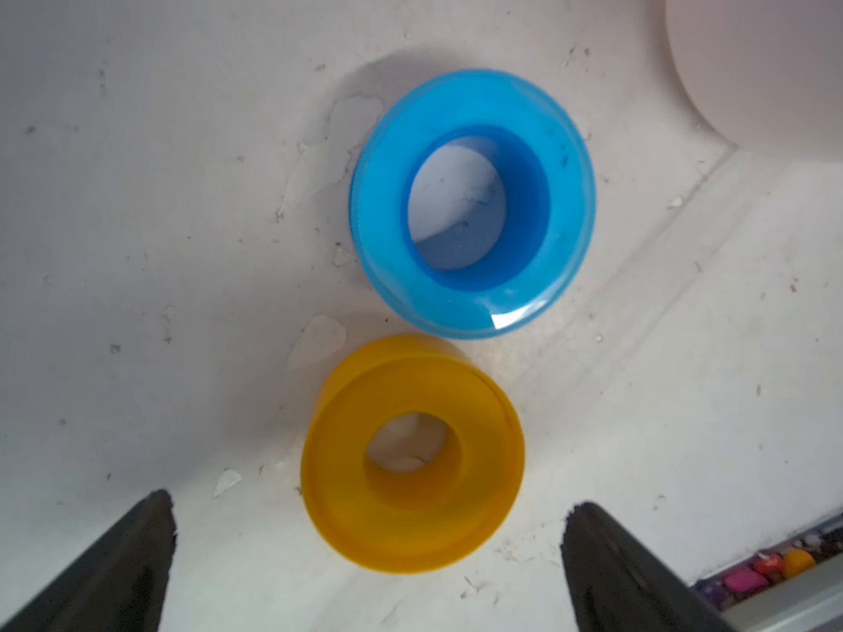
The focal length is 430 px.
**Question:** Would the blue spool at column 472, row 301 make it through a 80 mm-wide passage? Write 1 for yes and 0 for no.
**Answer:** 1

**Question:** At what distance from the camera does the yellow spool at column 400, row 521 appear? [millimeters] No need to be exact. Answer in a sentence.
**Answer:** That's 110 mm.

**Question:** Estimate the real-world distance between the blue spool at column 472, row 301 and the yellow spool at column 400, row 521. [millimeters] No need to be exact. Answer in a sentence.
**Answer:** My estimate is 57 mm.

